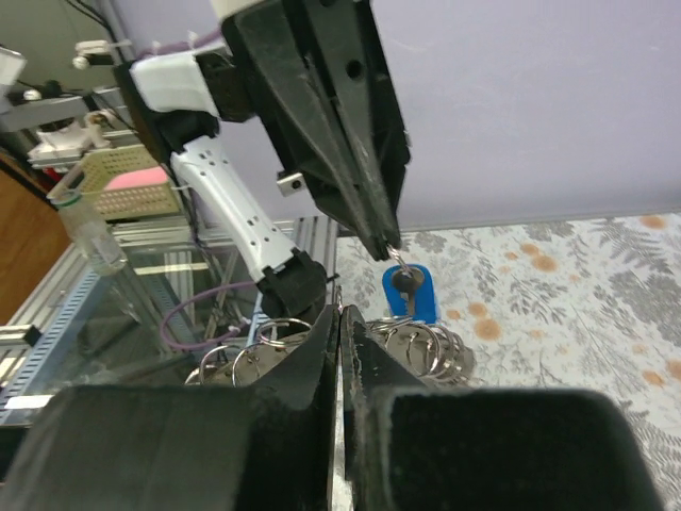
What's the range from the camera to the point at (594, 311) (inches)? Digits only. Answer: 24.3
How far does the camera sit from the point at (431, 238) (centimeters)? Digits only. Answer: 78.5
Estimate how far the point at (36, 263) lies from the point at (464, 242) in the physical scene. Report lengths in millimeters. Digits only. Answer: 2134
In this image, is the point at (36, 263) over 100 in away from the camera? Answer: no
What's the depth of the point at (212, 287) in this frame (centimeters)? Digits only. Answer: 76.6
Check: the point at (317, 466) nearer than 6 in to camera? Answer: yes
